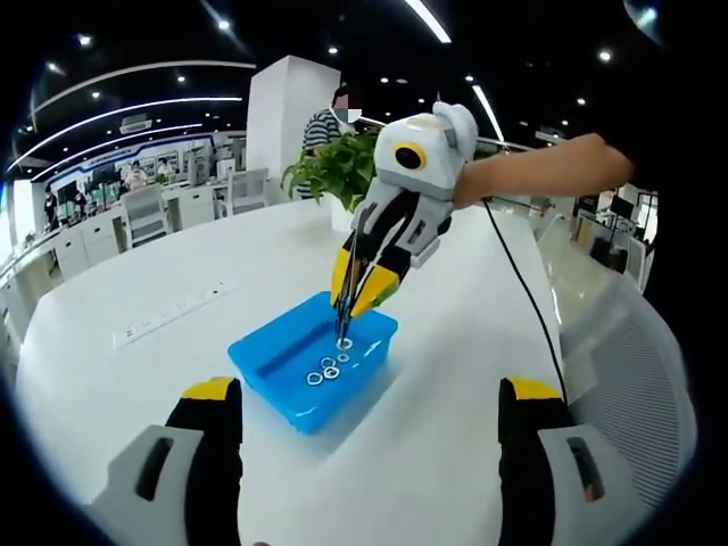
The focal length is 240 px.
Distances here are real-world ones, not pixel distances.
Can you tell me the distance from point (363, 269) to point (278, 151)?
10.471 ft

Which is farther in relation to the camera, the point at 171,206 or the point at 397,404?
the point at 171,206

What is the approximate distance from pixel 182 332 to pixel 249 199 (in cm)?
242.9

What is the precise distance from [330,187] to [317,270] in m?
0.234

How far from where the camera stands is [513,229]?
106.6cm

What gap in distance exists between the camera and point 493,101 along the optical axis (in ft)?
10.903

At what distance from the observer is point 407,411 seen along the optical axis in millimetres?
227

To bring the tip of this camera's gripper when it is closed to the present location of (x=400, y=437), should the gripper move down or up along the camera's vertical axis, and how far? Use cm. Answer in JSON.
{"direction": "down", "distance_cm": 10.4}

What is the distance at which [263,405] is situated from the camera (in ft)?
0.704

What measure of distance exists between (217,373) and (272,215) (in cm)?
81.5

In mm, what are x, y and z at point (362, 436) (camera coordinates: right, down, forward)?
(-7, 160, 198)

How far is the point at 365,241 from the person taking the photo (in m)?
0.209

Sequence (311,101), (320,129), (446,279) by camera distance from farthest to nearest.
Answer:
(311,101) → (320,129) → (446,279)

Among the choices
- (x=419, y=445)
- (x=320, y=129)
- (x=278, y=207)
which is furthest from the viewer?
(x=320, y=129)

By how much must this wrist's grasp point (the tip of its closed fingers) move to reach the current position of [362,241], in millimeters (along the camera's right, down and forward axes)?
(-10, -87, 94)

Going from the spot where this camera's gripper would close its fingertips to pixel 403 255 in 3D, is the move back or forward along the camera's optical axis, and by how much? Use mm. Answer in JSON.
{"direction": "forward", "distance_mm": 80}

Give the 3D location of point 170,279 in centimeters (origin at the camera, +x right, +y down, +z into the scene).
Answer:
(-46.1, 1.2, 41.5)

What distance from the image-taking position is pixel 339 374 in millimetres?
266

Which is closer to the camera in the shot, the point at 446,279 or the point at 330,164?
the point at 446,279

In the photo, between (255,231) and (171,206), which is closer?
(255,231)

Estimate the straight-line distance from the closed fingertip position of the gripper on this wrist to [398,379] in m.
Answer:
0.170

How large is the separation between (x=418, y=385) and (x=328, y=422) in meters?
0.114

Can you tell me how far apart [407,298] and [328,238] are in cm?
36.3

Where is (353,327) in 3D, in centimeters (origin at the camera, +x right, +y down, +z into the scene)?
(-2.2, 7.3, 32.6)

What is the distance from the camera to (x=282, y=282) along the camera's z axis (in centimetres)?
45.4

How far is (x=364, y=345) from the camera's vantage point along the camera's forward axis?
0.317 m

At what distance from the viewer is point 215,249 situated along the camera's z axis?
0.580 metres
